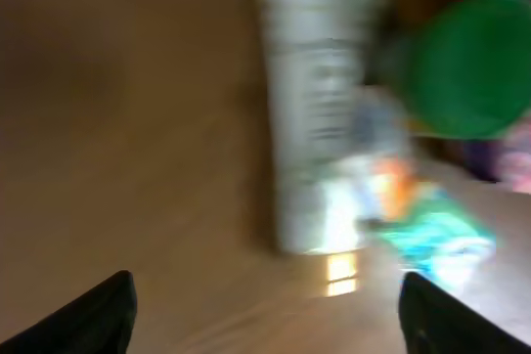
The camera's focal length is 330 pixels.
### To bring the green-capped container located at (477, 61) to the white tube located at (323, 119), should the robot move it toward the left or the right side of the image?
left

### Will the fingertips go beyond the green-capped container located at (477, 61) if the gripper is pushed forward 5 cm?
no

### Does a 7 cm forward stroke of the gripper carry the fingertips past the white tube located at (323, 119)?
no

